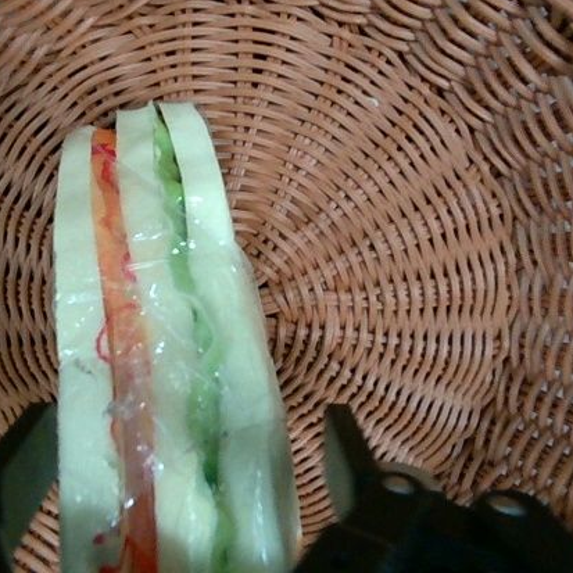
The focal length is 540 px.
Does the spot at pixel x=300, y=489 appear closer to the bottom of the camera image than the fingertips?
Yes
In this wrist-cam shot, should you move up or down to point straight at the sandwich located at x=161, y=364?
Up
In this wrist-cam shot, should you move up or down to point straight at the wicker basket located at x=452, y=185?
Up
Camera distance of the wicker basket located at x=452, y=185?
Around 7.4 inches
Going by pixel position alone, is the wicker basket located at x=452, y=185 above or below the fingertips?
Above
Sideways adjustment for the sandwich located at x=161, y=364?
Left by 0.2 inches
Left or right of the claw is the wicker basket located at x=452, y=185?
Right
